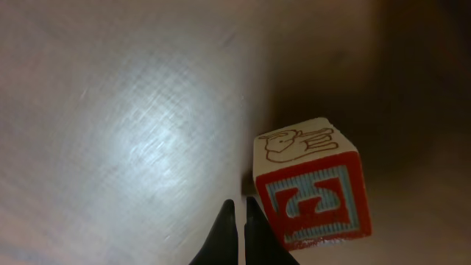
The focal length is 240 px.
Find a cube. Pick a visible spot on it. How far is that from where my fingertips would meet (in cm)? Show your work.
Where the fingertips would meet: at (232, 219), depth: about 9.5 cm
Cube: at (307, 173), depth: about 6.8 cm
Ahead = object depth - fingertip depth = 6.8 - 9.5 = -2.7 cm
Right of the fingertips: about 2.2 cm
Down from the fingertips: about -2.3 cm
Straight-line distance = sqrt(ahead^2 + right^2 + down^2) = sqrt((-2.7)^2 + 2.2^2 + (-2.3)^2) = 4.2 cm
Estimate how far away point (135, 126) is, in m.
0.099
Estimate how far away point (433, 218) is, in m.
0.099
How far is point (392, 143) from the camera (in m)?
0.090
